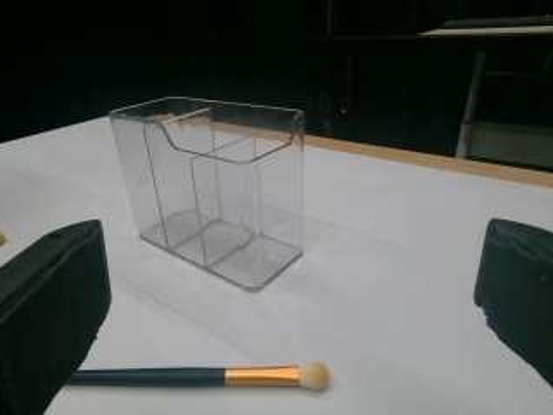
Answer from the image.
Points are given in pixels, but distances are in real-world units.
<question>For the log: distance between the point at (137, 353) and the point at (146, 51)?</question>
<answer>It comes to 4.2 ft.</answer>
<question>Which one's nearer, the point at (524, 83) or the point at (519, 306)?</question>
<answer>The point at (519, 306) is closer to the camera.</answer>
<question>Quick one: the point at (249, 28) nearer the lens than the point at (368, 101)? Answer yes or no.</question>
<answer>yes</answer>
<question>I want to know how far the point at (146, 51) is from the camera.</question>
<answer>4.1 ft.</answer>
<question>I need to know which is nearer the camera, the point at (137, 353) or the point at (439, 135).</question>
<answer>The point at (137, 353) is in front.</answer>
